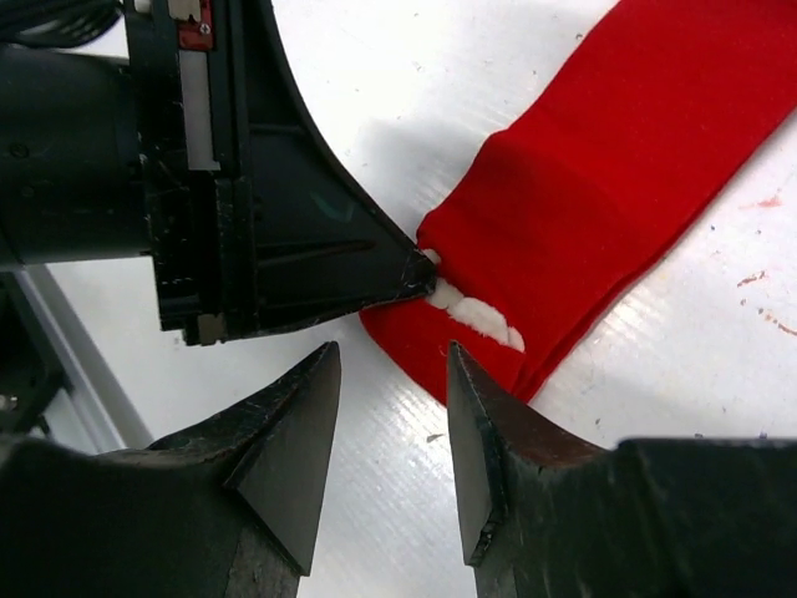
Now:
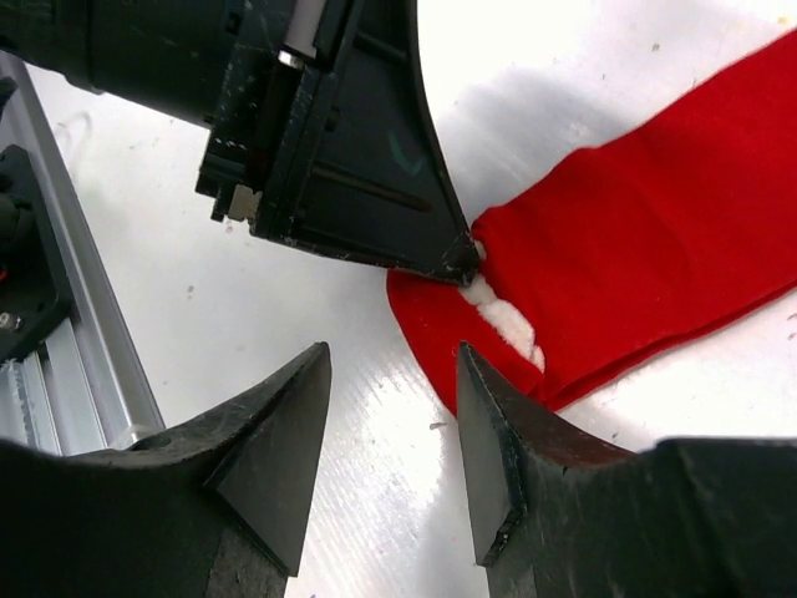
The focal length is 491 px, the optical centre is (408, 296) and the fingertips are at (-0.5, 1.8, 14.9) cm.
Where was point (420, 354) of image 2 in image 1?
[409, 370]
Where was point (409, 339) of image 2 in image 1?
[396, 360]
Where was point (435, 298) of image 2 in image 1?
[408, 315]
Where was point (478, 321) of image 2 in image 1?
[452, 324]
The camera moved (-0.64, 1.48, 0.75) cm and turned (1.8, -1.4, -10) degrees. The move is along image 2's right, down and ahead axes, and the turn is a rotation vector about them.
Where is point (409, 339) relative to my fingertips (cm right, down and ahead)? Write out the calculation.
In image 1: (396, 360)
Lens distortion: small
Corrected for the turn = (396, 360) rotated by (-1.8, 1.4, 10) degrees = (396, 374)
Disparity in y = 374 − 339 = 35 px
Pixels from centre = 374 − 296 = 78 px
Depth = (focal length × move down − pixels from centre × move ahead) / disparity = (491 × 1.48 − 78 × 0.75) / 35 = (726.68 − 58.5) / 35 = 668.18 / 35 = 19.1 cm
Right of the camera = (x − centre x) × depth / focal length = (409 − 408) × 19.1 / 491 = 0.0 cm
Down from the camera = (y − centre y) × depth / focal length = (339 − 296) × 19.1 / 491 = 1.7 cm
Offset = (right, down, depth) − fingertips = (0.0, 1.7, 19.1) − (-0.5, 1.8, 14.9) = (0.5, -0.1, 4.2) cm
Between the fingers? no
